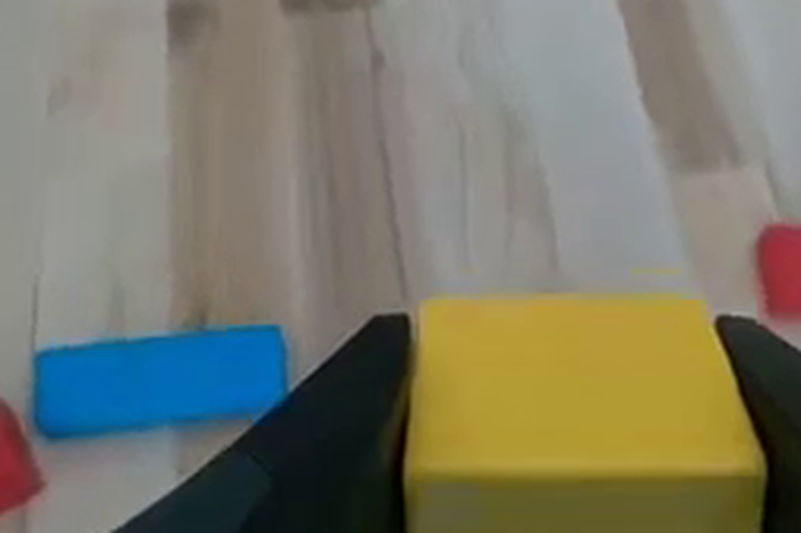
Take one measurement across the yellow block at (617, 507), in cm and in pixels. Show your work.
Real size: about 2.8 cm
Edges: (408, 507), (761, 507)
Apparent size = 761 - 408 = 353 px
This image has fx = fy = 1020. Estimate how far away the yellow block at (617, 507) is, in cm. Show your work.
Distance = focal length * real size / apparent size = 1020 * 2.8 / 353 = 8.1 cm
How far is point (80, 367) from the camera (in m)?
0.310
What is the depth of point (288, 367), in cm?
32.9
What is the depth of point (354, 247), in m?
0.350
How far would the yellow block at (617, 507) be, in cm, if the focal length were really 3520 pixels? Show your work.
Distance = focal length * real size / apparent size = 3520 * 2.8 / 353 = 27.9 cm
